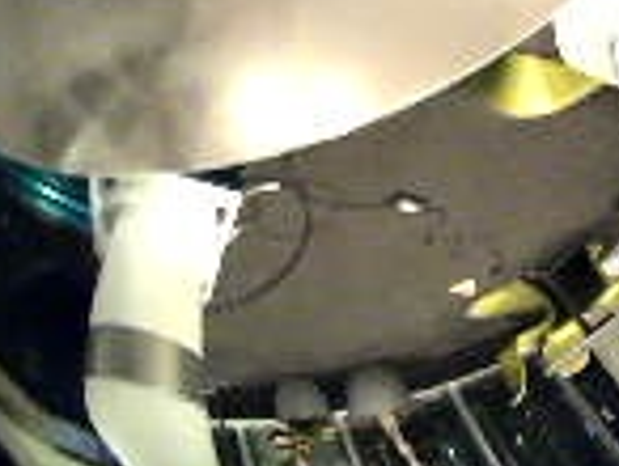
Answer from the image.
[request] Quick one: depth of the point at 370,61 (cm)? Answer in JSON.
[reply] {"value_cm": 15.6}
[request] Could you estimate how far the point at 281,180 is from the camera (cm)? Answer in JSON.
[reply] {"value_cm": 122.2}
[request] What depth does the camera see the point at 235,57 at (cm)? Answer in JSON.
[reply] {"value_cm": 15.5}
